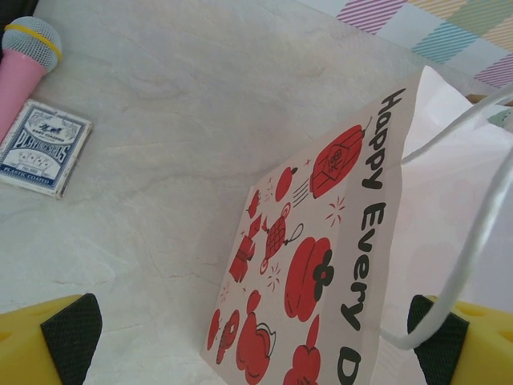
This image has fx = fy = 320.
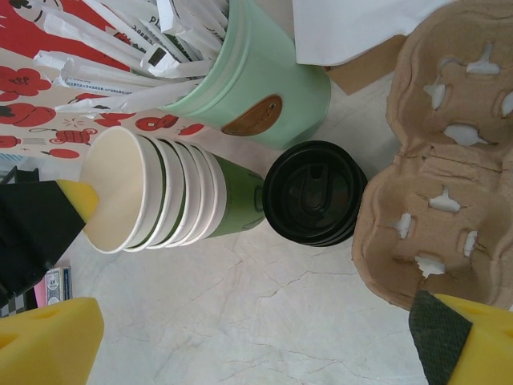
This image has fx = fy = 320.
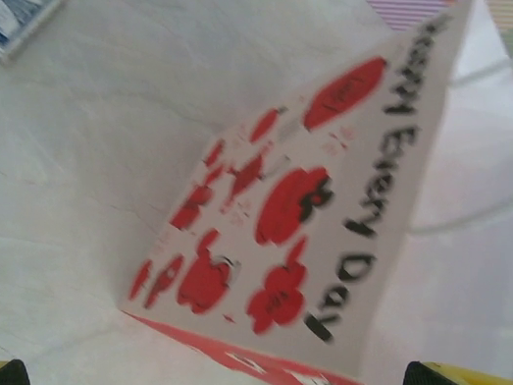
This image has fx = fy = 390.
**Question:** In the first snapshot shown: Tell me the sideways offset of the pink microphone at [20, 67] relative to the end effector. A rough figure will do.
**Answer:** It comes to 23 cm left.

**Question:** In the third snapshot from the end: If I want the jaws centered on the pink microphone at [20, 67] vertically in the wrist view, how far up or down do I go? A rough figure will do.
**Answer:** You need 5 cm up.

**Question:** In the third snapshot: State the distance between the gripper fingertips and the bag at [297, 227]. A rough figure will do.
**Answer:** That's about 13 cm.

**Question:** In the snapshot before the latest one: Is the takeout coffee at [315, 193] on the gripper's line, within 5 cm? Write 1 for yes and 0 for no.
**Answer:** 0

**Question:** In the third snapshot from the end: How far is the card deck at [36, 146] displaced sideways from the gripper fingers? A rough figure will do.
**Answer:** My estimate is 22 cm left.

